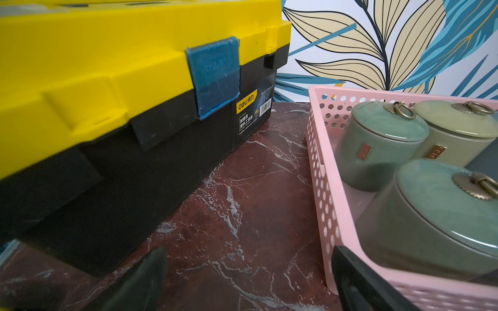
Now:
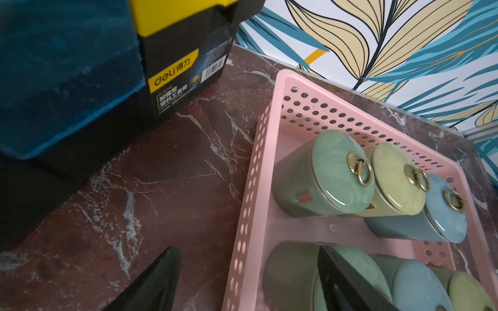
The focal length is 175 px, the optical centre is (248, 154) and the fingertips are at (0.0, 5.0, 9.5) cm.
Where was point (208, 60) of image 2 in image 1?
[262, 99]
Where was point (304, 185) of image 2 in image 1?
[359, 141]
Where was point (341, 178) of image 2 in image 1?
[386, 118]
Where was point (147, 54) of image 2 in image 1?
[241, 76]
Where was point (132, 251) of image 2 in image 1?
[236, 221]
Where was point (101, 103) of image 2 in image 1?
[226, 98]
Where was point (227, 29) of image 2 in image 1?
[270, 77]
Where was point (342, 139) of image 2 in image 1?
[376, 104]
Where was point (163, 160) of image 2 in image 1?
[245, 166]
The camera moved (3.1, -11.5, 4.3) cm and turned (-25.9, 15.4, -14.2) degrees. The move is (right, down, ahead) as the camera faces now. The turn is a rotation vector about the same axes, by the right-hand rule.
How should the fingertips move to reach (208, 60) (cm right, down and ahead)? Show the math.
Match in image 1: (262, 99)
Lens distortion: small
With the camera's turn undone = (262, 99) rotated by (25.9, -15.4, 14.2) degrees = (241, -10)
Shift in y = -10 − 60 = -70 px
Pixels from centre = -10 − 154 = -164 px
Depth = (focal length × move down − pixels from centre × move ahead) / shift = (175 × (-11.5) − (-164) × 4.3) / (-70) = (-2012.5 − (-705.2)) / (-70) = -1307.3 / (-70) = 18.7 cm
Right of the camera ≈ -4.3 cm
Down from the camera ≈ -9.5 cm
Offset = (right, down, depth) − fingertips = (-4.3, -9.5, 18.7) − (0.0, 5.0, 9.5) = (-4.3, -14.5, 9.2) cm
Between the fingers? no
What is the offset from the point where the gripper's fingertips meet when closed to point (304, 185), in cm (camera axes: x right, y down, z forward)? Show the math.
Match in image 1: (359, 141)
Lens distortion: small
With the camera's turn undone = (359, 141) rotated by (25.9, -15.4, 14.2) degrees = (318, 84)
Shift in y = 84 − 185 = -101 px
Pixels from centre = 84 − 154 = -70 px
Depth = (focal length × move down − pixels from centre × move ahead) / shift = (175 × (-11.5) − (-70) × 4.3) / (-101) = (-2012.5 − (-301)) / (-101) = -1711.5 / (-101) = 16.9 cm
Right of the camera ≈ 5.5 cm
Down from the camera ≈ 2.8 cm
Offset = (right, down, depth) − fingertips = (5.5, 2.8, 16.9) − (0.0, 5.0, 9.5) = (5.5, -2.2, 7.4) cm
Between the fingers? no
